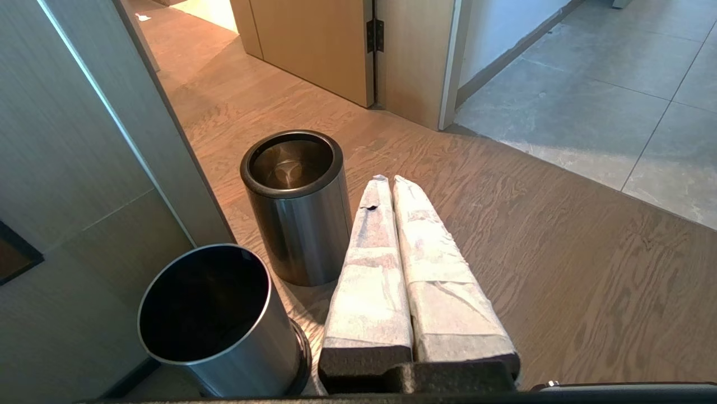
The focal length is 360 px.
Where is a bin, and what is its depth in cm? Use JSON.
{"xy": [294, 202], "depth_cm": 68.7}
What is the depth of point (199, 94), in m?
1.531
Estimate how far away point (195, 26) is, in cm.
205.0
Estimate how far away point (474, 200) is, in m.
1.065
